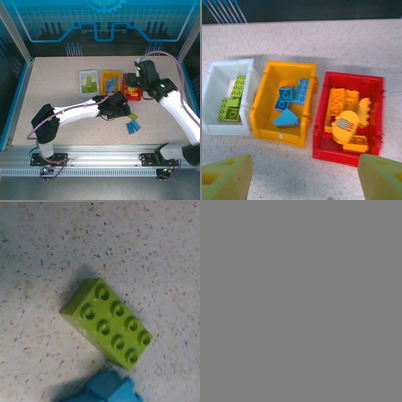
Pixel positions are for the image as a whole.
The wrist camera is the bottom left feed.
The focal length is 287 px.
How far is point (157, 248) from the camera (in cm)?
22.3
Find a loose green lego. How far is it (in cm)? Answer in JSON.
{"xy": [107, 322], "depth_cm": 18.6}
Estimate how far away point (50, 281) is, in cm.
18.8
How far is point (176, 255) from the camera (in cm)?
23.2
